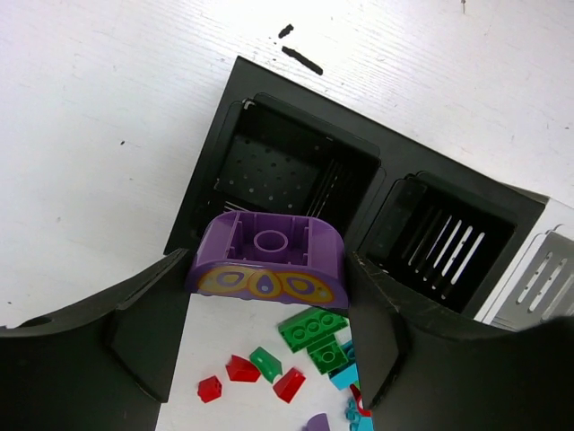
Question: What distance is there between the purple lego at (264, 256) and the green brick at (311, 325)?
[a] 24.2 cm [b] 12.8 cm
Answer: [a] 24.2 cm

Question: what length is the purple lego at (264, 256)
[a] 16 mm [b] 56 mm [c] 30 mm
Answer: [b] 56 mm

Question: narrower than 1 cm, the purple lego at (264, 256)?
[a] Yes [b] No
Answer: [b] No

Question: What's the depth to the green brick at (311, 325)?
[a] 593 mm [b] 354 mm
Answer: [b] 354 mm

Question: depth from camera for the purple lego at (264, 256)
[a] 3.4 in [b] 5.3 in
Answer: [b] 5.3 in

